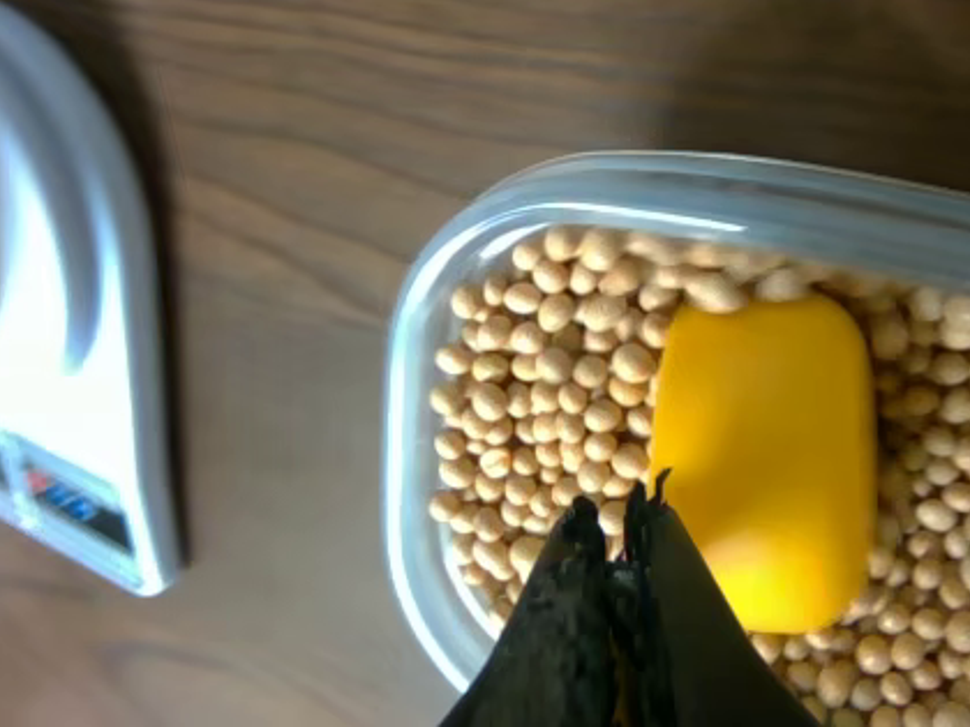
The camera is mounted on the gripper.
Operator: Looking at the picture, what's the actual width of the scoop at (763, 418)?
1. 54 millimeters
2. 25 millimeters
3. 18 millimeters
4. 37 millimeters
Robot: 4. 37 millimeters
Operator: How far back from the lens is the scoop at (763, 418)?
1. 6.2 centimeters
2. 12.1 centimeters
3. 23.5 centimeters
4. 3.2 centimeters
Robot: 2. 12.1 centimeters
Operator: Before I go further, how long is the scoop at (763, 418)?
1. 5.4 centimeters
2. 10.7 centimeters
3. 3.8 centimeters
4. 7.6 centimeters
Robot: 1. 5.4 centimeters
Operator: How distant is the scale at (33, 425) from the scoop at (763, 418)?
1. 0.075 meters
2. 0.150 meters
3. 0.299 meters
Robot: 3. 0.299 meters
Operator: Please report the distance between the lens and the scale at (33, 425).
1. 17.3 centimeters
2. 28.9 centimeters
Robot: 2. 28.9 centimeters
